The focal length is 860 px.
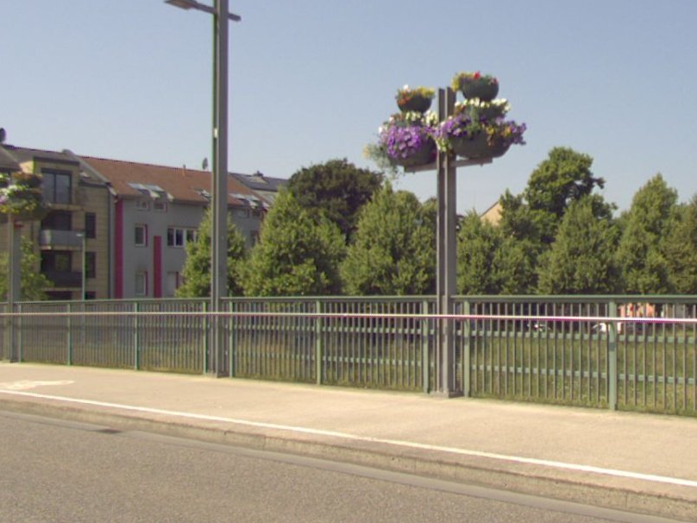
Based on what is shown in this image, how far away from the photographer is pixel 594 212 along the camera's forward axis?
67.6 metres

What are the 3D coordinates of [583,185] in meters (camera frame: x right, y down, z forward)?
(19.40, -6.12, 69.17)

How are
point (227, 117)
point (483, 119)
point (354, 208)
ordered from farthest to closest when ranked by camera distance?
point (354, 208) → point (227, 117) → point (483, 119)

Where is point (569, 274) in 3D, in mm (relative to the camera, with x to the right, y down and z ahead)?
(14526, 786, 55081)

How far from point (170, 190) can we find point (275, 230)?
82.3 feet

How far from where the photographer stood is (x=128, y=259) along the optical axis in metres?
64.0

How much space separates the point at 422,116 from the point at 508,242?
178 feet

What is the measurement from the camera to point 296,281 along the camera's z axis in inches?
1745

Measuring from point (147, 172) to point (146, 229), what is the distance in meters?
8.13

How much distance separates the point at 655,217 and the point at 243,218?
34598mm

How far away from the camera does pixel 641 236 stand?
202 feet

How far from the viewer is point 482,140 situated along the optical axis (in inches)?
414

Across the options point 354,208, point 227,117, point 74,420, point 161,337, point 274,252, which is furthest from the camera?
point 354,208

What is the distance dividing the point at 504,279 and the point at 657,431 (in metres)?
13.4

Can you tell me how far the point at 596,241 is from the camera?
5551 cm

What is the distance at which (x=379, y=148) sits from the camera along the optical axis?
471 inches

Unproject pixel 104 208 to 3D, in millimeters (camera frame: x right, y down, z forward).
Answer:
(-16825, -3645, 63070)

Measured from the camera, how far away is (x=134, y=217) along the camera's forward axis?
64.4 m

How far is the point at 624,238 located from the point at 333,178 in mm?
21876

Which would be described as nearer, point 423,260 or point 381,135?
point 381,135

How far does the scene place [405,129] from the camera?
37.2 ft

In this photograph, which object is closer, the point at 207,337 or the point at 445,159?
the point at 445,159

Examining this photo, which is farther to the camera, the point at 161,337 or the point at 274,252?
the point at 274,252
